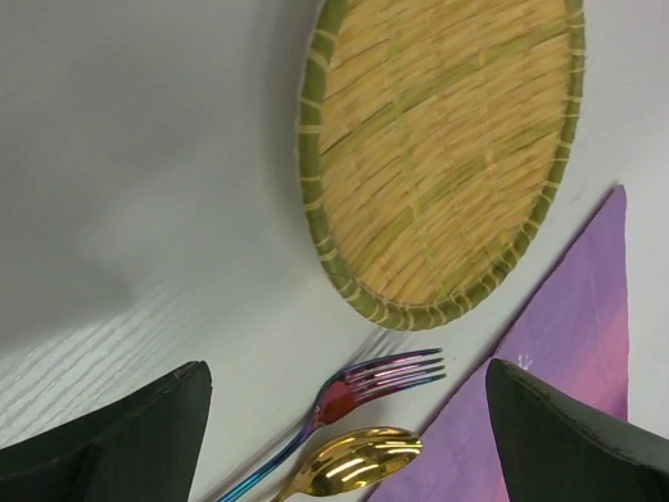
### How far should the end effector advance along its axis to be level with the gold spoon? Use cm. Roughly is fine.
2 centimeters

### Please find the distance between the round woven yellow plate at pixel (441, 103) and the gripper's fingertips. Use cm. Roughly is fine.
13 centimeters

### From the jaws, how far left or right is the gold spoon? Use cm. Roughly is fine.
Right 1 centimeter

### Measure how far the slim iridescent metal fork is from the gripper's fingertips. Use cm. Roughly is fine.
10 centimeters

